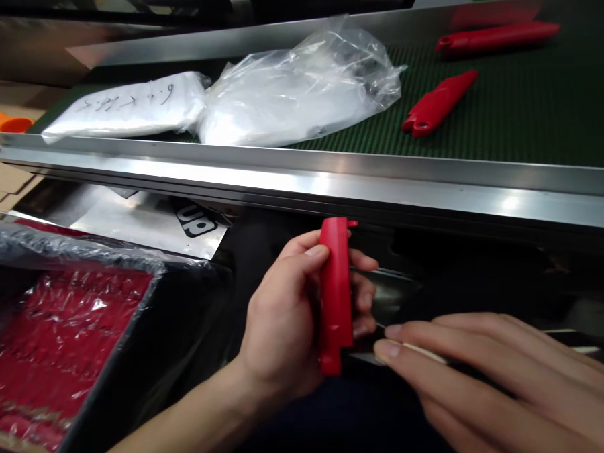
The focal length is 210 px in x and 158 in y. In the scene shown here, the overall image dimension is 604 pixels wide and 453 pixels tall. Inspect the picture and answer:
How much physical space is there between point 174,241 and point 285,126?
43.5 cm

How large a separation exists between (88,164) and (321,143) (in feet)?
1.130

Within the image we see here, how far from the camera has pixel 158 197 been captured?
555 mm

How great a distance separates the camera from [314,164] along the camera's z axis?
231 mm

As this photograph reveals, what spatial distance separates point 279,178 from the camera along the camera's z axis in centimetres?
24.7

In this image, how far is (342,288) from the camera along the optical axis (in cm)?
13.7

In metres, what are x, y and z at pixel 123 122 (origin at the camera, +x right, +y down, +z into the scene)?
(-0.252, -0.194, 0.287)

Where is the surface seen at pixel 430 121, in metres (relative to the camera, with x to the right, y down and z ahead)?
(0.131, -0.143, 0.222)

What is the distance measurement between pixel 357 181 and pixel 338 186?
2.1cm

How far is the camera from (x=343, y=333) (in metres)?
0.129

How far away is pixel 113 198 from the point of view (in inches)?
22.52

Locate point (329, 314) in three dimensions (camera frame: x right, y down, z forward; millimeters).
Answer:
(17, 73, 136)

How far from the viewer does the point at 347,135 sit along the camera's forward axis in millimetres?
265

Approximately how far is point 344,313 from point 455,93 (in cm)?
31.1

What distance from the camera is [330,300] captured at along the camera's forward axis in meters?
0.138

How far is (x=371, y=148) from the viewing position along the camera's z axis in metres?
0.252

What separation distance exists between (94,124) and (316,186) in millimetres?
335

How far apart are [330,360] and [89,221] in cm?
73.8
